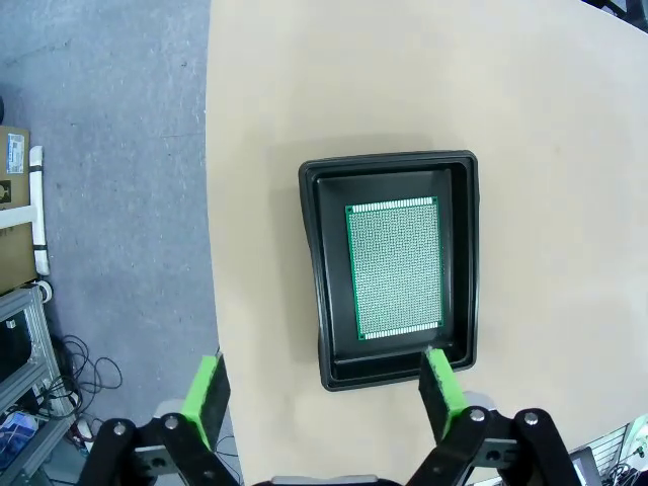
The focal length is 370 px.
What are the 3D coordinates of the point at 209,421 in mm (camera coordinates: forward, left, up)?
(112, 40, -60)

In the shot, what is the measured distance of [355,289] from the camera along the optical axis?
0.307 meters

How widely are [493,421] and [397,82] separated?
26.7 cm

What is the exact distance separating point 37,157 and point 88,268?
465 mm

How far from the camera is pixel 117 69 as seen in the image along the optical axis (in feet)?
3.316

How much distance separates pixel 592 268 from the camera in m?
0.330

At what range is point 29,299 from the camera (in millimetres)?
979

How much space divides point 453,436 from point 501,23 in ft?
1.160

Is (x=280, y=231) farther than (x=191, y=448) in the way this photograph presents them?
Yes

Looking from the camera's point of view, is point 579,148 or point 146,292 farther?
point 146,292

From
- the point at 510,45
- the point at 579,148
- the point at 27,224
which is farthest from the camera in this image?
the point at 27,224

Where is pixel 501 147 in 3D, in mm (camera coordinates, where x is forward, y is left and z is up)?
(297, -161, 91)

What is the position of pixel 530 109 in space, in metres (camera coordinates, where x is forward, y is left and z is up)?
(0.292, -0.196, 0.131)

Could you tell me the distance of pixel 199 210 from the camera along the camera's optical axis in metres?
1.134

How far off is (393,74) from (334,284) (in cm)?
18.4

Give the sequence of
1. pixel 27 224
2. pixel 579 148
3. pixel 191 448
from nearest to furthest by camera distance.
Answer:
1. pixel 191 448
2. pixel 579 148
3. pixel 27 224

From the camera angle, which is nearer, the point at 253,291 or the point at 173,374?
the point at 253,291

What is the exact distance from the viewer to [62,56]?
0.969m

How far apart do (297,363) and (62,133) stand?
127.6 centimetres

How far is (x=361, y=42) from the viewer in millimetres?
271

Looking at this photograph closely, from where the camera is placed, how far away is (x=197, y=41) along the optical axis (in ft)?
3.349

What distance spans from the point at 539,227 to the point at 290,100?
0.852 ft

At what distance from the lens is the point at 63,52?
3.167 feet
